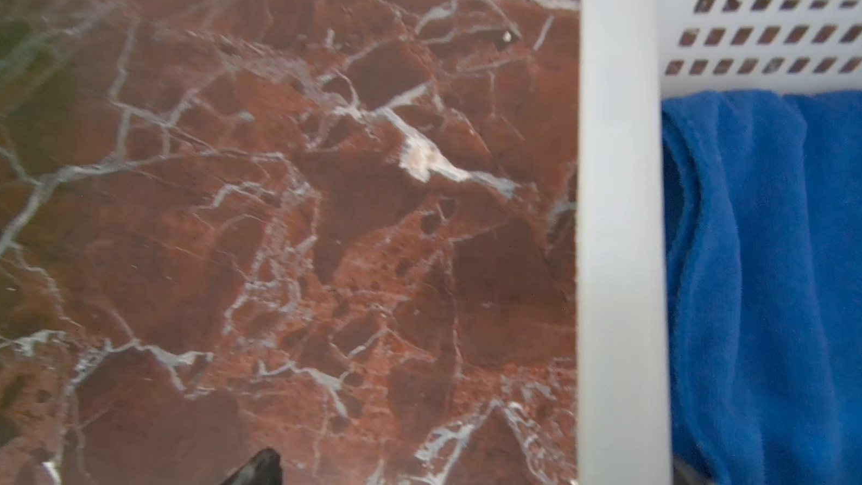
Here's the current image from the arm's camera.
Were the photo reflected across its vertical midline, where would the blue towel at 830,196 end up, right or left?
left
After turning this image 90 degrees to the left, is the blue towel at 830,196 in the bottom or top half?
top
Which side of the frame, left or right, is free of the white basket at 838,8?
left
